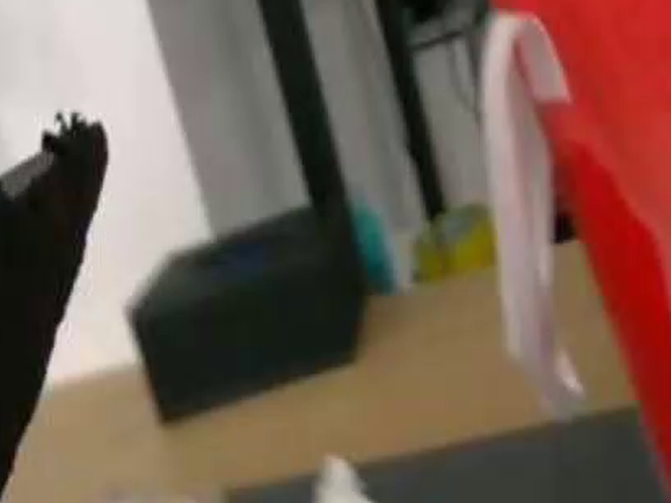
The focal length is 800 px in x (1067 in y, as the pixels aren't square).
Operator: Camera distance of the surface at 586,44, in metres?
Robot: 0.210 m
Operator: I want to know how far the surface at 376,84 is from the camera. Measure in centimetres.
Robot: 152.9 cm
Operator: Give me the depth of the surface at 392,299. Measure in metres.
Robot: 0.821 m
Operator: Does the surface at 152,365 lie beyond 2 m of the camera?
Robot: no
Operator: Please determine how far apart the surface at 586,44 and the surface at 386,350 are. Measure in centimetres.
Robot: 53.6 cm
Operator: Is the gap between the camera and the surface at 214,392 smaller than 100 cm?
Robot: yes
